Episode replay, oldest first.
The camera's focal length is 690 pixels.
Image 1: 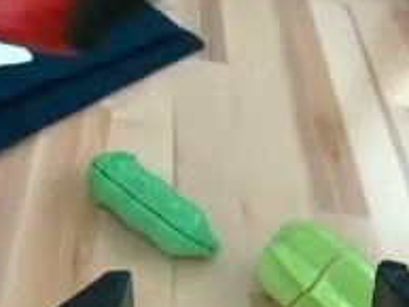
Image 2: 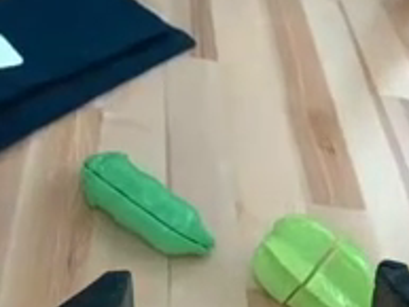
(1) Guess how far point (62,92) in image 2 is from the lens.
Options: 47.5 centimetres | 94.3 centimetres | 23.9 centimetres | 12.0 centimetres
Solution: 47.5 centimetres
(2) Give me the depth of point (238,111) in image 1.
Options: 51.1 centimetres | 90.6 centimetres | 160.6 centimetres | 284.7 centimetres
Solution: 51.1 centimetres
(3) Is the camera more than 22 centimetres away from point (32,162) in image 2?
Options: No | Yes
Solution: Yes
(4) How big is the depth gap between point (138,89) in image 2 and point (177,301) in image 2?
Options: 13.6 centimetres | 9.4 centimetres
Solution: 13.6 centimetres
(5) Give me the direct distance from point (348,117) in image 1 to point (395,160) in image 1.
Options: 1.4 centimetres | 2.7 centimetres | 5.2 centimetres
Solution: 5.2 centimetres
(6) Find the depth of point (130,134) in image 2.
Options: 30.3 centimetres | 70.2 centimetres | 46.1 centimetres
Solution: 46.1 centimetres
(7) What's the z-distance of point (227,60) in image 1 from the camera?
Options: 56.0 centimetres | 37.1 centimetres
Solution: 56.0 centimetres
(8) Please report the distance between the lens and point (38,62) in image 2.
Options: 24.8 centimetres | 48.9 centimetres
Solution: 48.9 centimetres
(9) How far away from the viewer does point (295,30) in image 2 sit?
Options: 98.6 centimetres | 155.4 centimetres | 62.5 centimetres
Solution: 62.5 centimetres
